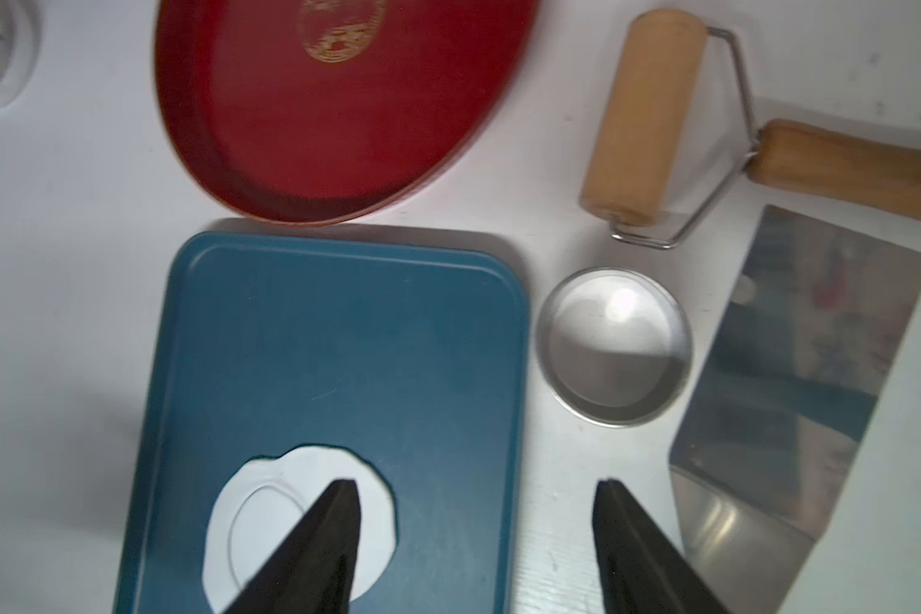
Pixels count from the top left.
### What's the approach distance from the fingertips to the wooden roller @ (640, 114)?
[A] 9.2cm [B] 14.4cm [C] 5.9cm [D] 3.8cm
[B] 14.4cm

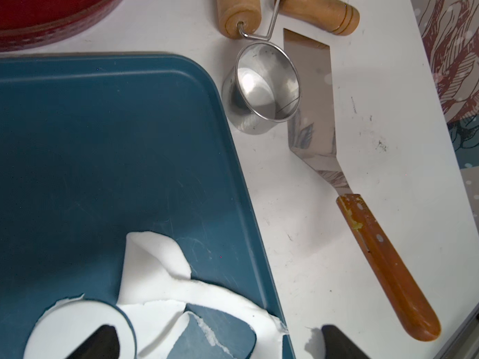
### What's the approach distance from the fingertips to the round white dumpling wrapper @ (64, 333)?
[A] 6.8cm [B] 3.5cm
[B] 3.5cm

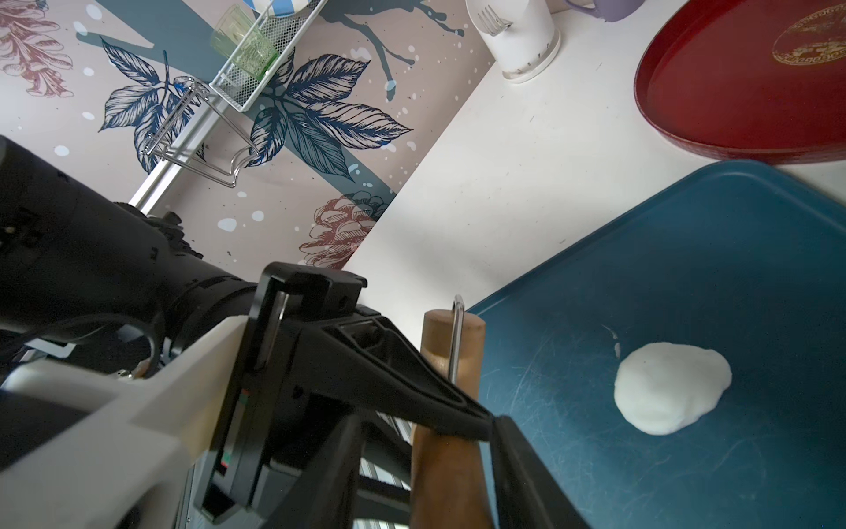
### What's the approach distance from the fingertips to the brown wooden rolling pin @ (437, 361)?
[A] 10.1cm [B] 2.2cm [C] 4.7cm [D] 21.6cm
[C] 4.7cm

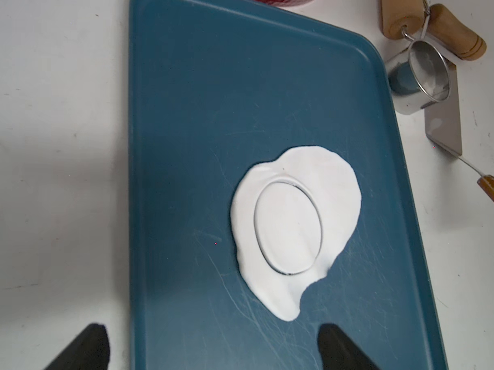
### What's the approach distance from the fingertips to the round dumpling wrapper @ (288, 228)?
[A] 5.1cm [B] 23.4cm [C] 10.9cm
[C] 10.9cm

